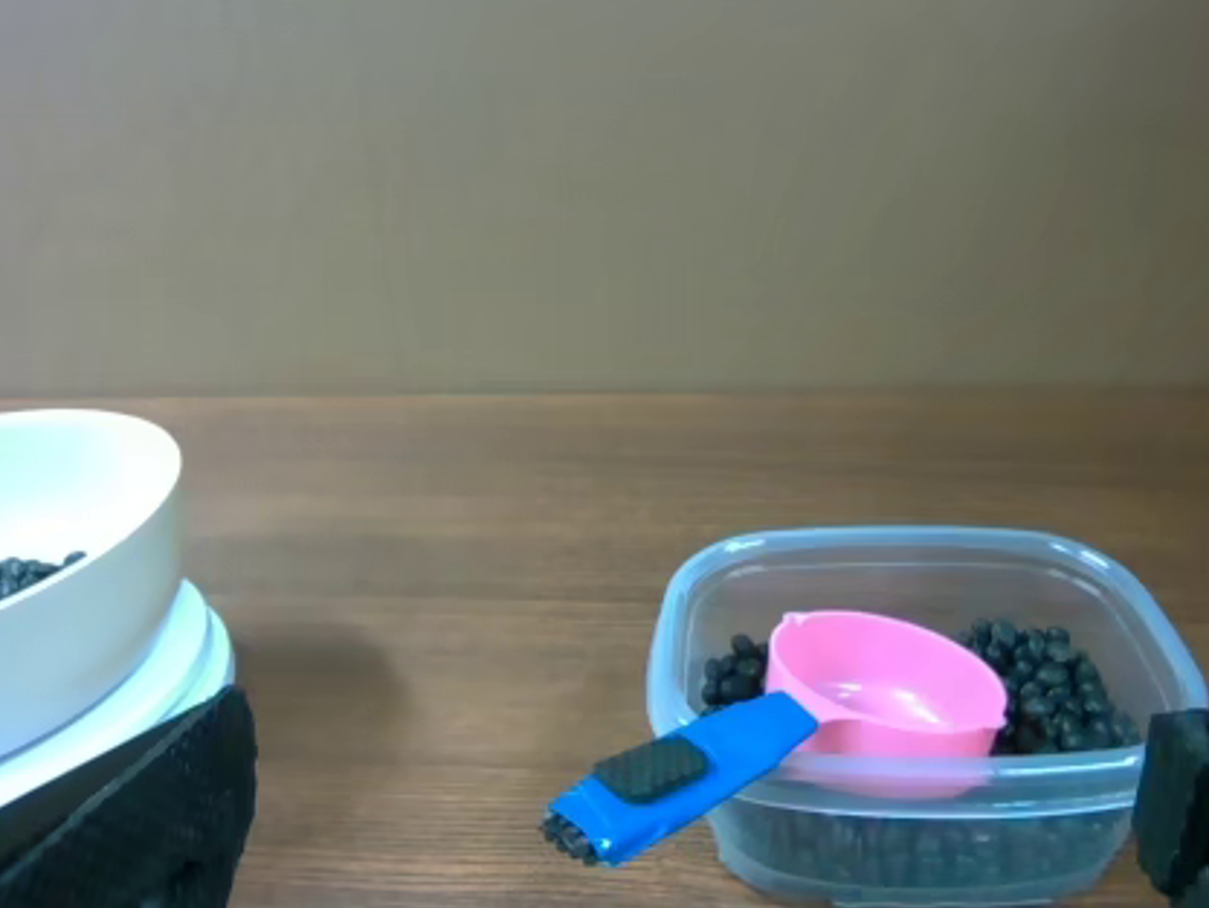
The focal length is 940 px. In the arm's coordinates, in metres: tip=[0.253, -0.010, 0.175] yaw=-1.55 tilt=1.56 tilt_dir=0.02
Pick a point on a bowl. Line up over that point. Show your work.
Bowl: pixel (42, 483)
Where the gripper would land: below the picture
Offset right in the picture ≈ -0.284 m
Offset up in the picture ≈ 0.269 m
Picture right, in the arm's axes = (cos(yaw), sin(yaw)) = (cos(-1.55), sin(-1.55)) = (0.021, -1.000)
Picture up, in the arm's axes = (-sin(yaw), cos(yaw)) = (1.000, 0.021)
Move = offset right × picture right + offset up × picture up = -0.284 × (0.021, -1.000) + 0.269 × (1.000, 0.021) = (0.263, 0.290) m
Target = tip + move = (0.253, -0.010) + (0.263, 0.290) = (0.516, 0.280) m
Length of the move = √(0.263² + 0.290²) = 0.391 m
Already lined up (within 0.02 m)? 0.391 ≥ 0.02, so no
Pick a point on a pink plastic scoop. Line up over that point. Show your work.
Pink plastic scoop: pixel (879, 688)
Where the gripper would land: below the picture
Offset right in the picture ≈ 0.055 m
Offset up in the picture ≈ 0.181 m
Picture right, in the arm's axes = (cos(yaw), sin(yaw)) = (cos(-1.55), sin(-1.55)) = (0.021, -1.000)
Picture up, in the arm's axes = (-sin(yaw), cos(yaw)) = (1.000, 0.021)
Move = offset right × picture right + offset up × picture up = 0.055 × (0.021, -1.000) + 0.181 × (1.000, 0.021) = (0.182, -0.051) m
Target = tip + move = (0.253, -0.010) + (0.182, -0.051) = (0.435, -0.061) m
Length of the move = √(0.182² + (-0.051)²) = 0.189 m
Already lined up (within 0.02 m)? 0.189 ≥ 0.02, so no
